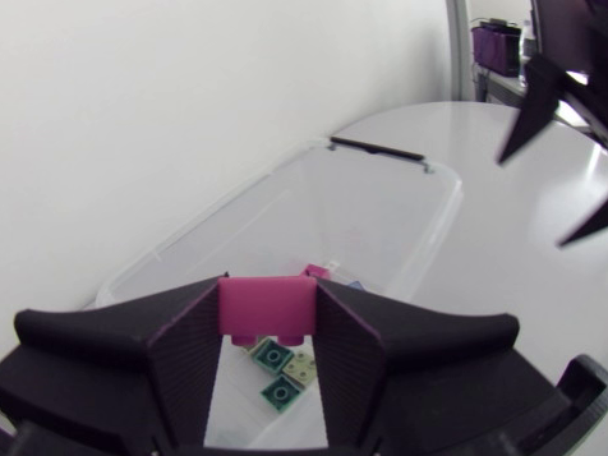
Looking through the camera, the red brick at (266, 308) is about 87 millimetres away.
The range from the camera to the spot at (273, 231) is 325 millimetres.
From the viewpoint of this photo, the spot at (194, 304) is 65 millimetres away.
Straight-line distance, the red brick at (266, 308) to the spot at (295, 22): 624 millimetres.
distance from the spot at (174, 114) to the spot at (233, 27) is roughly 197 millimetres
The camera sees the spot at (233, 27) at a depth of 419 millimetres.
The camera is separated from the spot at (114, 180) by 386 millimetres.
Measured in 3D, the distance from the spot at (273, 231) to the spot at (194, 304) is 260 millimetres.
